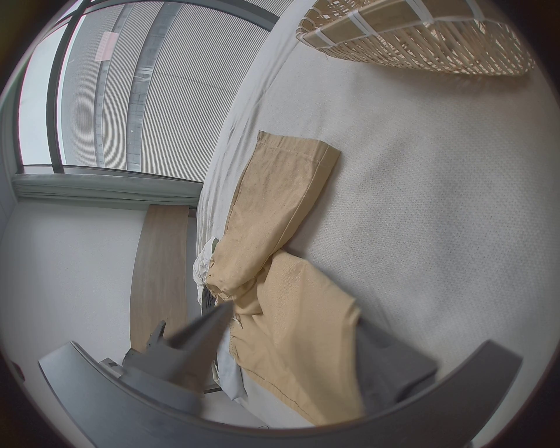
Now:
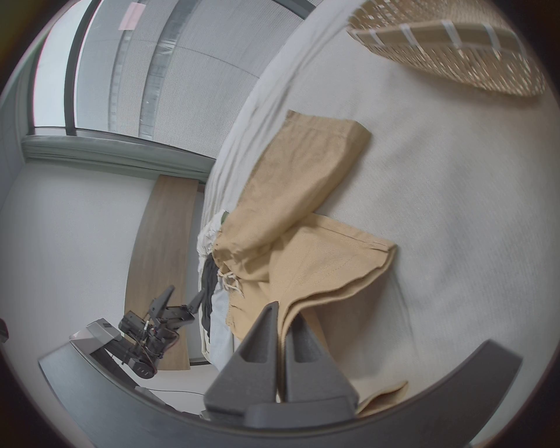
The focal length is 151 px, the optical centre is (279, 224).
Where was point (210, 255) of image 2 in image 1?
[206, 285]
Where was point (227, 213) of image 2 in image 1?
[216, 240]
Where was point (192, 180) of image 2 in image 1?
[183, 207]
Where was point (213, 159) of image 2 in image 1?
[201, 183]
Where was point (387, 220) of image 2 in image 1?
[367, 251]
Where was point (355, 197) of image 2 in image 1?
[332, 226]
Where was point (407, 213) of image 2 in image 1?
[390, 243]
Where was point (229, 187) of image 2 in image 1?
[216, 213]
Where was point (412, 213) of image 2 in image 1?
[395, 242]
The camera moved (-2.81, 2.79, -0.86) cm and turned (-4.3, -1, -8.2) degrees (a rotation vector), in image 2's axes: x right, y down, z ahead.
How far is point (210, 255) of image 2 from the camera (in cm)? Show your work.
Match in image 1: (206, 285)
Lens distortion: too large to triangulate
Depth by eye: about 54.7 cm
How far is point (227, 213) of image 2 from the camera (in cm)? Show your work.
Match in image 1: (216, 240)
Lens distortion: small
With the camera's turn undone = (216, 240) rotated by (4.3, 1, 8.2) degrees = (218, 220)
Parallax in x = 218 - 227 = -9 px, too small to triangulate
Depth by eye: about 54.6 cm
